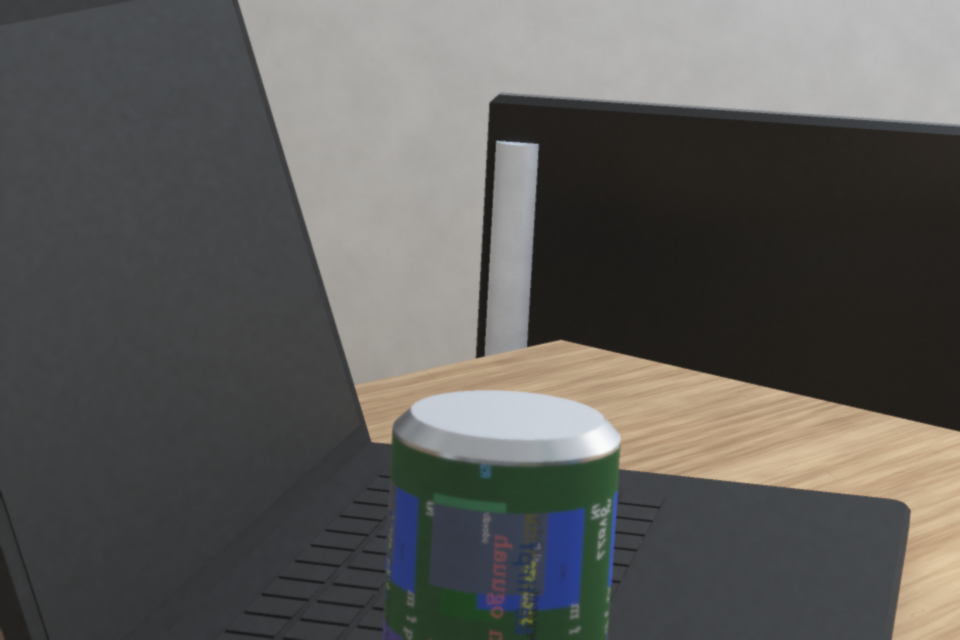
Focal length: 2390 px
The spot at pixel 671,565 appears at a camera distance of 0.848 meters.
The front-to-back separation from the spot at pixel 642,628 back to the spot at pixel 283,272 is 0.157 meters.
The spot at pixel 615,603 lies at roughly 0.804 meters from the camera.
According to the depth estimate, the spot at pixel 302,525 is 0.872 meters from the camera.
